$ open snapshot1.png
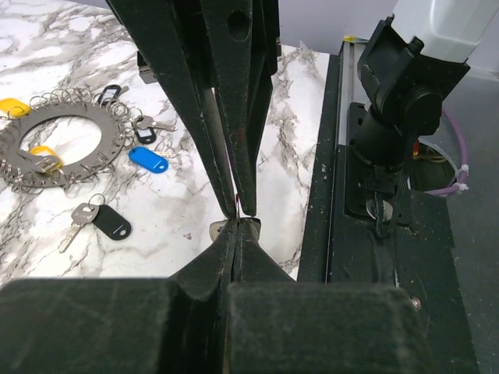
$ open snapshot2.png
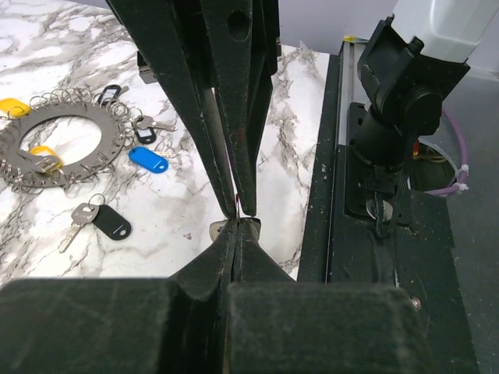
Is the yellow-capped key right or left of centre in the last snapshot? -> Left
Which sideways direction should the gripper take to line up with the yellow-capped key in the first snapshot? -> Left
